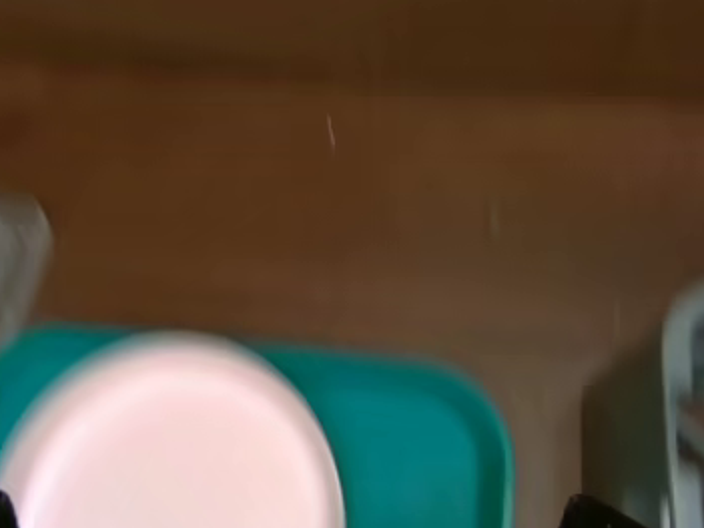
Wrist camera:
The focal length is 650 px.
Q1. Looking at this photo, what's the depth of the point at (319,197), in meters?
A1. Approximately 0.393 m.

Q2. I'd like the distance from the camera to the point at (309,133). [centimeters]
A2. Approximately 41.3 cm.

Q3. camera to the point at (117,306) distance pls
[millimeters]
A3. Approximately 375 mm.

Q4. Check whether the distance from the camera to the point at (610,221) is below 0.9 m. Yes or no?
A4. Yes.

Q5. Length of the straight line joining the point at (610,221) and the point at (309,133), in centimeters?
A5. Approximately 18.2 cm.

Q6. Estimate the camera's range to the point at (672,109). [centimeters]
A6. Approximately 39.4 cm.

